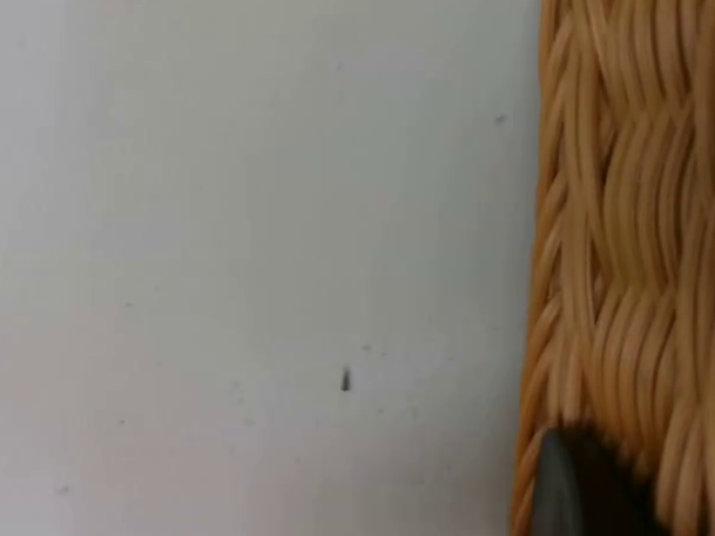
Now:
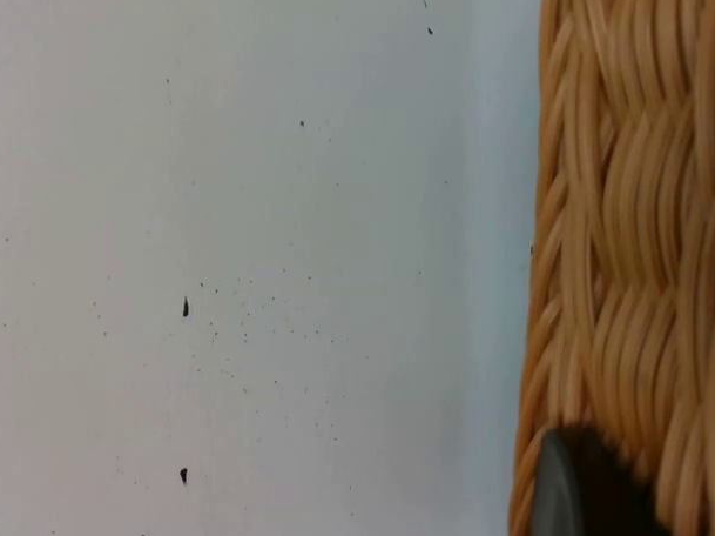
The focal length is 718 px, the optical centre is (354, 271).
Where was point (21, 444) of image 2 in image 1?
out of view
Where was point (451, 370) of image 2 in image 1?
hidden
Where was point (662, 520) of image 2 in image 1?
on the gripper
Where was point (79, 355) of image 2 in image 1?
[218, 459]
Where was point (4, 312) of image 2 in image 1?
[119, 409]
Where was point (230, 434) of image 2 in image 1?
out of view
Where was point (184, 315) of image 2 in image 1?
[350, 391]
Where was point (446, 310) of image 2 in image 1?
hidden
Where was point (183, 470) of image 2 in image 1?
out of view
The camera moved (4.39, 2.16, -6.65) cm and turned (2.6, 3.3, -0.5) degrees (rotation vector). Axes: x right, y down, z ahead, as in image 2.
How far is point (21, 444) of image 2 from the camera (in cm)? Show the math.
Match in image 1: out of view, so can't triangulate
Estimated depth ≈ 20.9 cm
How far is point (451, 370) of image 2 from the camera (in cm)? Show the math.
Match in image 1: hidden, so can't triangulate
Estimated depth ≈ 28.8 cm
